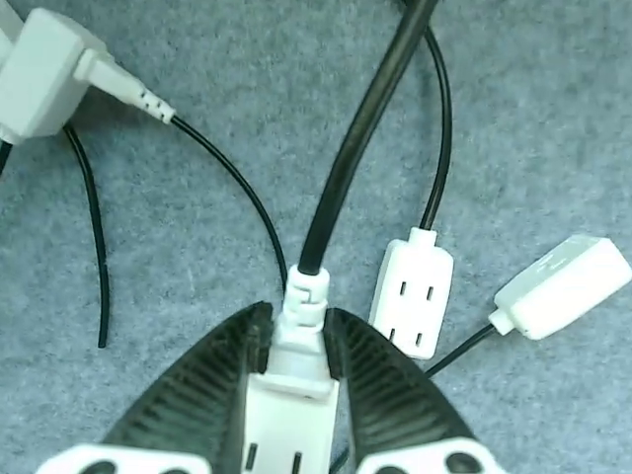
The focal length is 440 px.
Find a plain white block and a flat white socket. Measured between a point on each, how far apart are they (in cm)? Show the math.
Plain white block: at (563, 286), depth ~ 18.4 cm
Flat white socket: at (414, 294), depth ~ 19.7 cm
Difference in the image plane ~ 5.9 cm
Depth difference = 19.7 - 18.4 = 1.3 cm
Straight-line distance = sqrt(difference in the image plane**2 + depth difference**2) = sqrt(5.9**2 + 1.3**2) = 6.0 cm
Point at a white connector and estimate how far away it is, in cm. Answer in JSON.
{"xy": [300, 359], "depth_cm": 12.0}
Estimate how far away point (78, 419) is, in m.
0.24
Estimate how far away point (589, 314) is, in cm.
21.1
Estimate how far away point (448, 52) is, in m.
0.20
